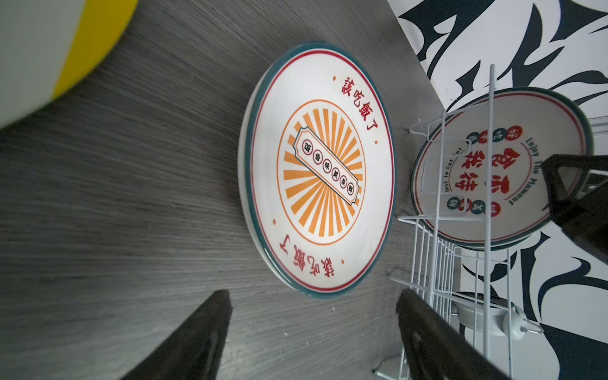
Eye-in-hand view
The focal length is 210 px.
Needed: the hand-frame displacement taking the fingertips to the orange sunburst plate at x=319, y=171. 0.3 inches right, 0.4 inches up, 4.5 inches forward
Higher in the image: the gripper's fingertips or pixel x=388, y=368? the gripper's fingertips
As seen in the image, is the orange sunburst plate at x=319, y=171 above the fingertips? yes
